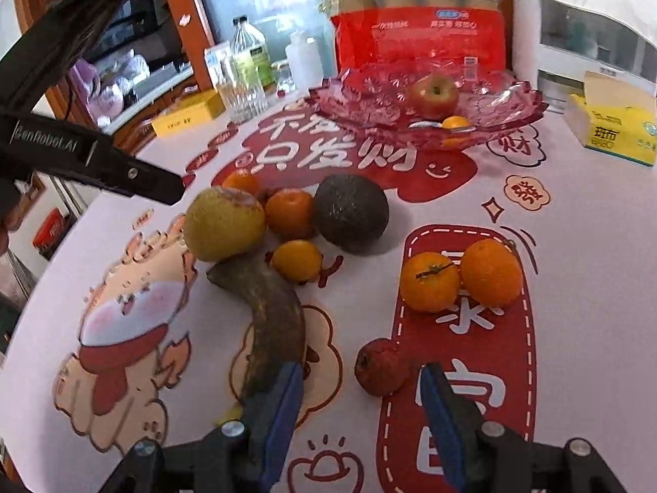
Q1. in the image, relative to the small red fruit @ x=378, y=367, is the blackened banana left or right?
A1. left

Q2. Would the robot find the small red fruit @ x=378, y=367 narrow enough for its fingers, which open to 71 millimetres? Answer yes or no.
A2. yes

